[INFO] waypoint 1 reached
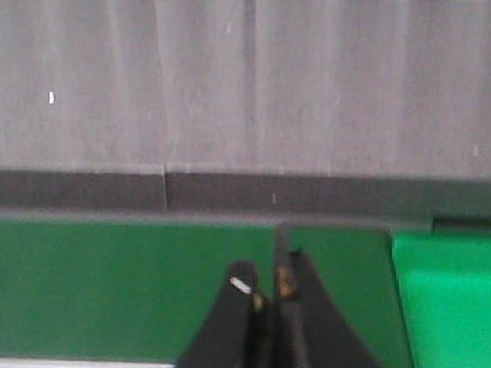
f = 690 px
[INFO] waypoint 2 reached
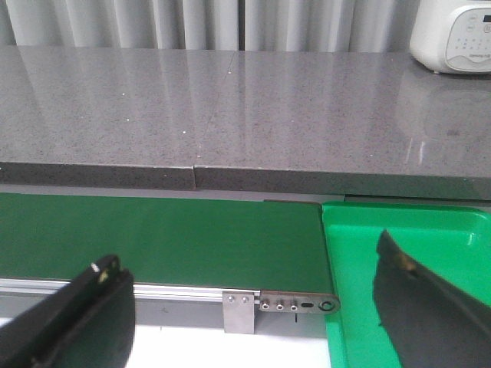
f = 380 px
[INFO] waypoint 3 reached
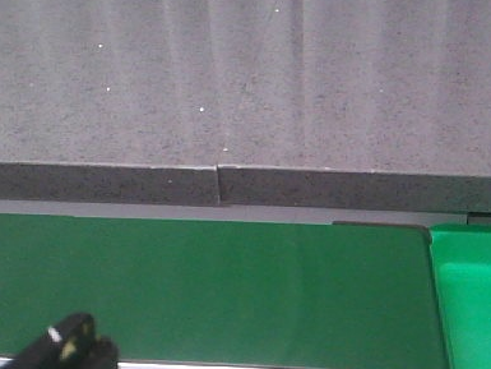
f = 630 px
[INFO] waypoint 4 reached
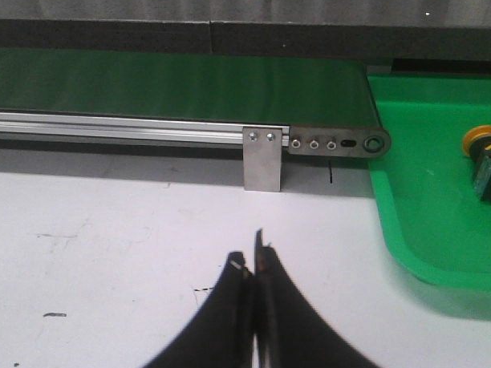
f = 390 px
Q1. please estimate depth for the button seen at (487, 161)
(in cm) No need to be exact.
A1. 34 centimeters or so.

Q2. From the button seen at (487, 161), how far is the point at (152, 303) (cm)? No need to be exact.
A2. Around 29 centimeters, point to point.

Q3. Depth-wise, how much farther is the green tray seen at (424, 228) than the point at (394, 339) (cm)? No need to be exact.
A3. 7 centimeters behind.

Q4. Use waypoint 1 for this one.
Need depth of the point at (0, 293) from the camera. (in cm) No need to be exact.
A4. Looks like 48 centimeters.

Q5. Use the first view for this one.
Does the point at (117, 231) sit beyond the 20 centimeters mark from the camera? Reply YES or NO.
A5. YES

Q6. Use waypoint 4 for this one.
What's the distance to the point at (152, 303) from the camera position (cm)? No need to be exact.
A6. 27 centimeters.

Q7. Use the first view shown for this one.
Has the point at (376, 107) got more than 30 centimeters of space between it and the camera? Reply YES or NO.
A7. YES

